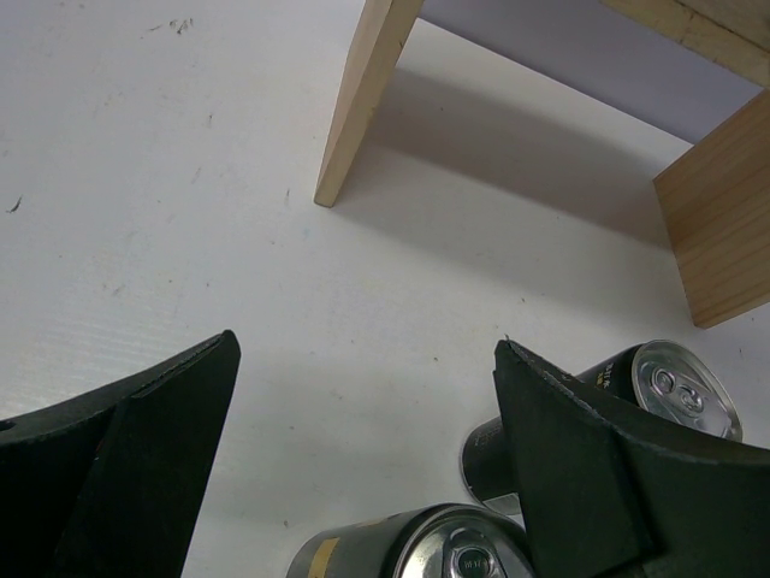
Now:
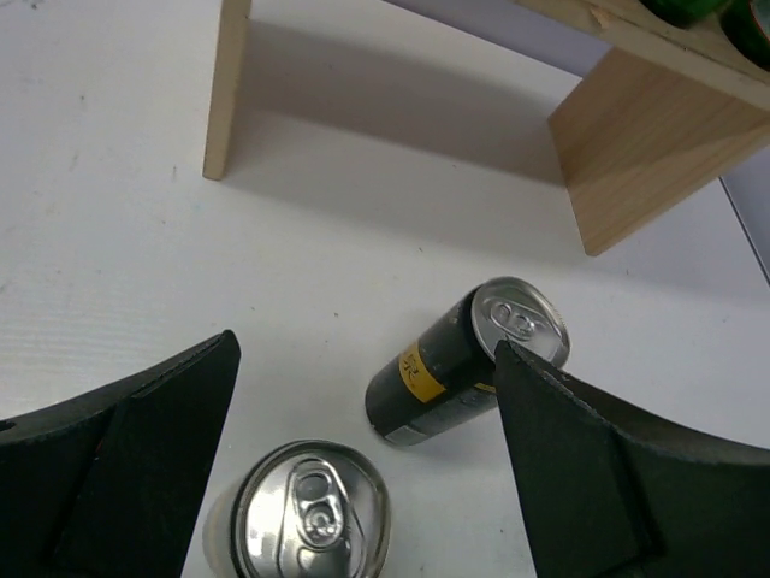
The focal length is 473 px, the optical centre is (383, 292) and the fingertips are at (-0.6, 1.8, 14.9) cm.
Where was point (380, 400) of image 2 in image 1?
[481, 459]
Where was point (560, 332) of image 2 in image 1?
[727, 412]
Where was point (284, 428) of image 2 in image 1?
[376, 476]
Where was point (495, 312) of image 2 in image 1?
[656, 379]
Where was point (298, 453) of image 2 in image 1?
[450, 519]
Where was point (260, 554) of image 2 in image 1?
out of view
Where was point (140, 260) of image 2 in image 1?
[247, 278]
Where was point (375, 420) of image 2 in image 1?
[474, 481]
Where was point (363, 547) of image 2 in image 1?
out of view
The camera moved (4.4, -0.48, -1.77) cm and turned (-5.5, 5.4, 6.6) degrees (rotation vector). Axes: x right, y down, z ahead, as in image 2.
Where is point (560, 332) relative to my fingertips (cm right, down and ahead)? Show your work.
In image 1: (727, 412)
Lens distortion: small
With the camera's turn undone = (727, 412) rotated by (5.5, -5.4, -6.6) degrees = (667, 324)
Shift in x = 667 - 560 = 107 px
Pixels from centre = 667 - 383 = 284 px
Depth = (focal length * move right - pixels from centre * move ahead) / shift = (473 * 4.4 - 284 * (-1.77)) / 107 = (2081.2 - (-502.68)) / 107 = 2583.88 / 107 = 24.1 cm
Right of the camera = (x - centre x) * depth / focal length = (560 - 383) * 24.1 / 473 = 9.0 cm
Down from the camera = (y - centre y) * depth / focal length = (332 - 292) * 24.1 / 473 = 2.0 cm
Offset = (right, down, depth) - fingertips = (9.0, 2.0, 24.1) - (-0.6, 1.8, 14.9) = (9.6, 0.2, 9.2) cm
Between the fingers? no
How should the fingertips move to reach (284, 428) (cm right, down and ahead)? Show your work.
In image 1: (376, 476)
Lens distortion: small
With the camera's turn undone = (376, 476) rotated by (5.5, -5.4, -6.6) degrees = (350, 428)
Shift in x = 350 - 284 = 66 px
Pixels from centre = 350 - 383 = -33 px
Depth = (focal length * move right - pixels from centre * move ahead) / shift = (473 * 4.4 - (-33) * (-1.77)) / 66 = (2081.2 - 58.41) / 66 = 2022.79 / 66 = 30.6 cm
Right of the camera = (x - centre x) * depth / focal length = (284 - 383) * 30.6 / 473 = -6.4 cm
Down from the camera = (y - centre y) * depth / focal length = (428 - 292) * 30.6 / 473 = 8.8 cm
Offset = (right, down, depth) - fingertips = (-6.4, 8.8, 30.6) - (-0.6, 1.8, 14.9) = (-5.8, 7.0, 15.7) cm
Between the fingers? no
